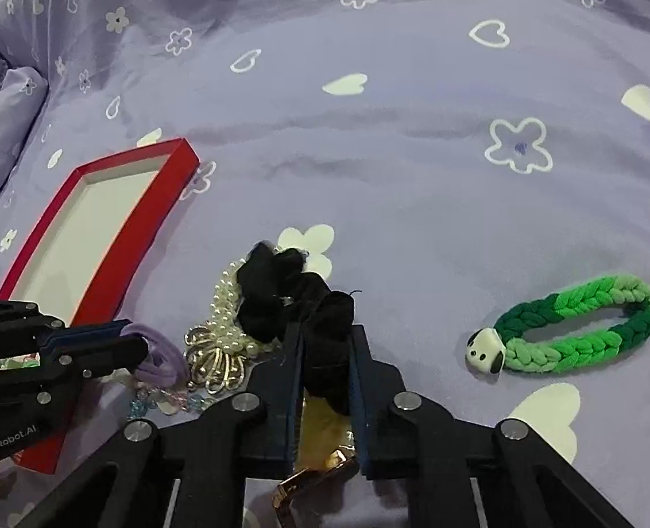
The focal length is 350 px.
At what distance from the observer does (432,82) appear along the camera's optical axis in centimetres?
22.8

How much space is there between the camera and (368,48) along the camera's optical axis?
0.268 m

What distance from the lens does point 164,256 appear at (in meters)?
0.234

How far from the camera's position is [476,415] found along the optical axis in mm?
123

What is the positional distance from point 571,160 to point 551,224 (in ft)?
0.169

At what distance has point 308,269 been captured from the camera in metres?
0.185

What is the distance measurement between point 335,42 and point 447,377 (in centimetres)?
29.9

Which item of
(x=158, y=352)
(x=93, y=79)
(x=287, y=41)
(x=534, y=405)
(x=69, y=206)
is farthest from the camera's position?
(x=93, y=79)

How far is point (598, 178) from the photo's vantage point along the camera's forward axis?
15.2 cm

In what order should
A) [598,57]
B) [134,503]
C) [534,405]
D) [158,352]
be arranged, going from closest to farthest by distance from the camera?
[134,503] → [534,405] → [158,352] → [598,57]

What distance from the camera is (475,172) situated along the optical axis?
7.12 inches

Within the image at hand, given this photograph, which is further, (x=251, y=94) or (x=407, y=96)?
(x=251, y=94)

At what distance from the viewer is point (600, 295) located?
111 mm

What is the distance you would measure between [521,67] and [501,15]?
0.263ft

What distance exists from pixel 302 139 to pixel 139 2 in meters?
0.392

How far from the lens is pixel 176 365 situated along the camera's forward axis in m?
0.169

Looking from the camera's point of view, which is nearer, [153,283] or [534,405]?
[534,405]

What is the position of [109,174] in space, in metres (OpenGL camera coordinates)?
(-0.243, 0.098, -0.335)

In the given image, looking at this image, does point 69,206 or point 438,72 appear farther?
point 69,206

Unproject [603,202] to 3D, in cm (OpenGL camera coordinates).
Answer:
(15.0, 3.0, -14.4)

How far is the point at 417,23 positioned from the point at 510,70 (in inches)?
4.19

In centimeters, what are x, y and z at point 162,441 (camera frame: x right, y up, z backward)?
(-3.8, -4.2, -7.0)

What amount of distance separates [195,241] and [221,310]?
2.77 inches
